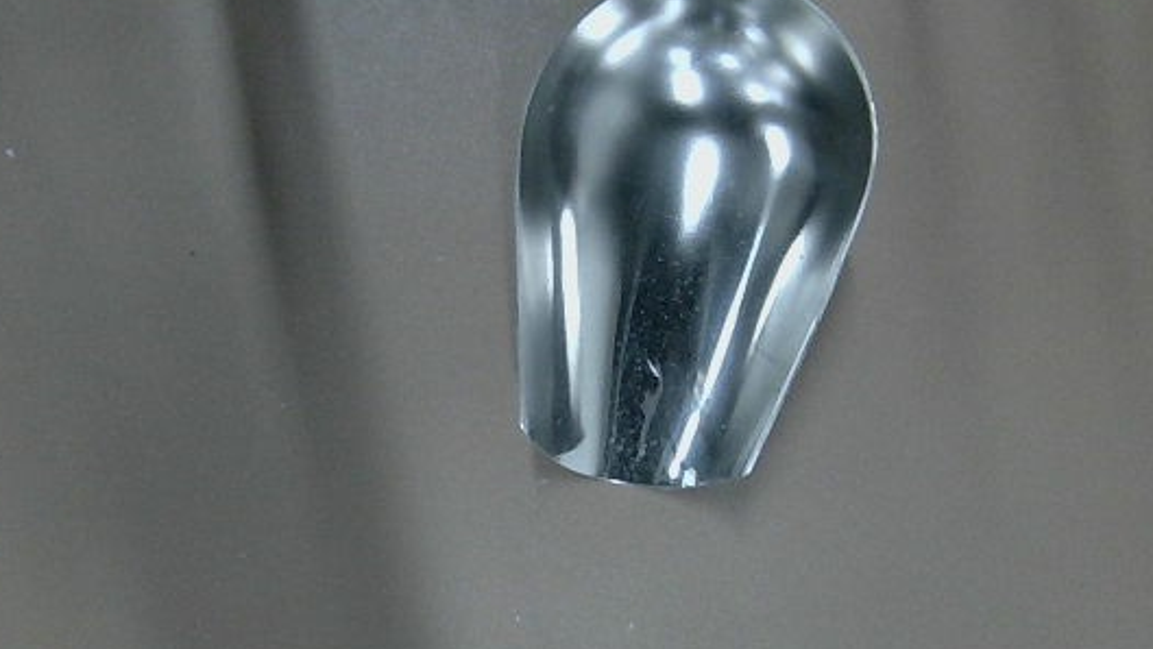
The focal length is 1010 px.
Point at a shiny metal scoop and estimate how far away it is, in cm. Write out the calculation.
Location: (696, 147)
Endpoints: (518, 160), (858, 217)
Size in the image = √((858 − 518)² + (217 − 160)²) = 345 px
Physical size ≈ 9.6 cm
Distance from the camera = focal length × physical size ÷ size in the image = 1010 × 9.6 ÷ 345 = 28.1 cm
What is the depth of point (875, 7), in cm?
30.6
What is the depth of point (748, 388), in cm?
29.2
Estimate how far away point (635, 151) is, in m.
0.283
